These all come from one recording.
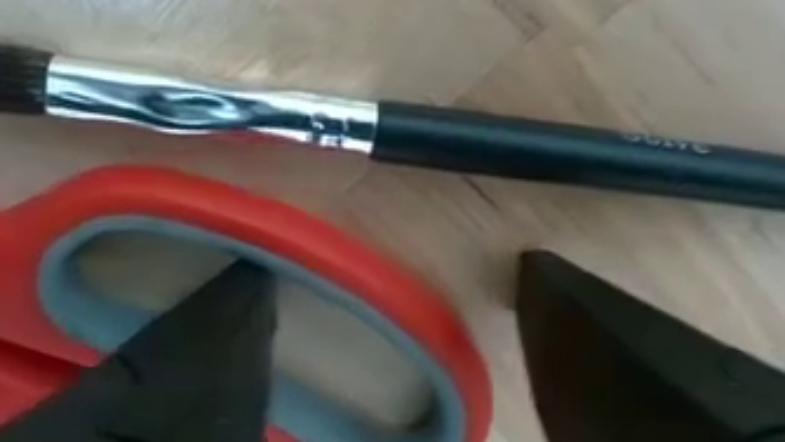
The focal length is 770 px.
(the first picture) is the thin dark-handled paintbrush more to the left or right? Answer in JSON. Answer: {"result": "right"}
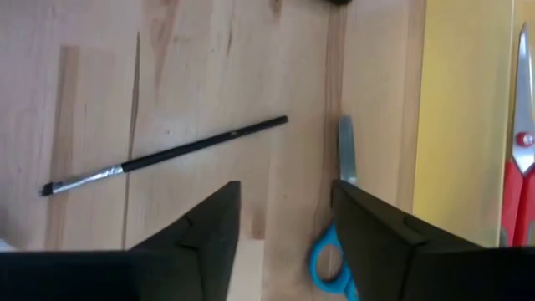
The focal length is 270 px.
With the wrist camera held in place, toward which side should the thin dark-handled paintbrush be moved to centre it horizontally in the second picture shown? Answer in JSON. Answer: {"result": "right"}
